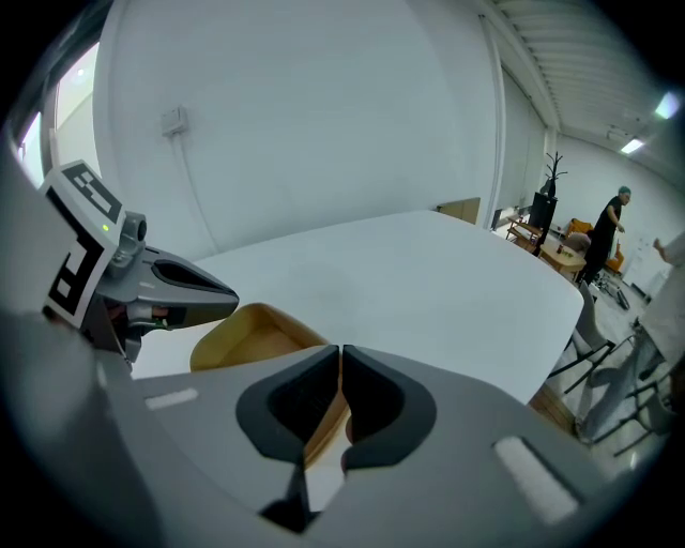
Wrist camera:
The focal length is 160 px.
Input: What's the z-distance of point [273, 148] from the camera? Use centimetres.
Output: About 43.6 centimetres from the camera.
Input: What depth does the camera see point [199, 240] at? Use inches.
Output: Approximately 18.7 inches.
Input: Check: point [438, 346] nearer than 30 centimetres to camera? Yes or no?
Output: yes
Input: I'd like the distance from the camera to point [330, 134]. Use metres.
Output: It's roughly 0.477 metres from the lens.
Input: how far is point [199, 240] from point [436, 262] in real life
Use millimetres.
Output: I'd say 754 millimetres.
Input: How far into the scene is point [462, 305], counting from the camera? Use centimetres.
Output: That's 20.9 centimetres.
